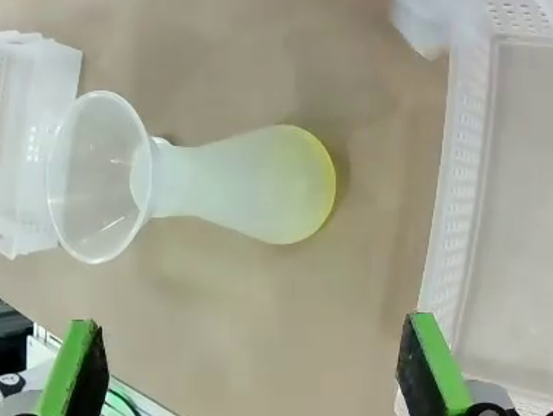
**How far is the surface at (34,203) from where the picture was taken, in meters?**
The camera sees the surface at (34,203) at a depth of 0.628 m.

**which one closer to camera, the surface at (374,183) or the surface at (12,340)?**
In the comparison between the surface at (374,183) and the surface at (12,340), the closer to the camera is the surface at (374,183).

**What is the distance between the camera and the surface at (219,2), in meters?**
From the viewpoint of this photo, the surface at (219,2) is 0.511 m away.

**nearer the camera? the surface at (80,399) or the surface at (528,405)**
Looking at the surface at (80,399) and the surface at (528,405), the camera sits closer to the surface at (80,399).

